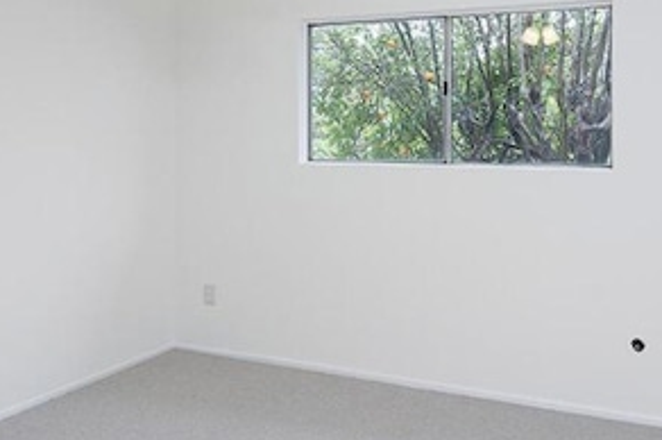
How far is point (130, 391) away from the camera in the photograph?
391cm

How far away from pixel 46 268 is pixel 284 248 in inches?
47.7

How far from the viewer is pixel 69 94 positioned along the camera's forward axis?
3.77 metres

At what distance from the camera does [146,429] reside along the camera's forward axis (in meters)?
3.43

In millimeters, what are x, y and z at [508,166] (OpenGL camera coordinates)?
(906, 273, -3483)

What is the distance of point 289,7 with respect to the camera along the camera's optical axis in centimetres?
396

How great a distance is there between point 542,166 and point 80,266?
2.48m

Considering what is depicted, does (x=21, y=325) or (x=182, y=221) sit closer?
(x=21, y=325)

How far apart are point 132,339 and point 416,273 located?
1.71 meters

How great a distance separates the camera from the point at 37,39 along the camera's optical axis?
3566 millimetres

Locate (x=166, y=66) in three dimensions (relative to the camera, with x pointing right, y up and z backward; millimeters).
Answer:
(-987, 945, -4325)

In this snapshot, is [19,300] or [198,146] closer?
[19,300]

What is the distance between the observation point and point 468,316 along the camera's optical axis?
363 centimetres

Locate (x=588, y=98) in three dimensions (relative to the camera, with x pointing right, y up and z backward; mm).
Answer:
(1274, 596, -3311)

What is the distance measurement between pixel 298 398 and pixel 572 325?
1409 mm

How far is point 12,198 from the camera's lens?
11.7ft

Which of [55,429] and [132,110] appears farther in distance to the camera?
[132,110]

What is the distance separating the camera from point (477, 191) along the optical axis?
354 cm

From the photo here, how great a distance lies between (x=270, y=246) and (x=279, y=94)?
877 mm

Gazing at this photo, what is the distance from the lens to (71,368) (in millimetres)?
3974

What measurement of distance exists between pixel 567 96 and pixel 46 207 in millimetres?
2678
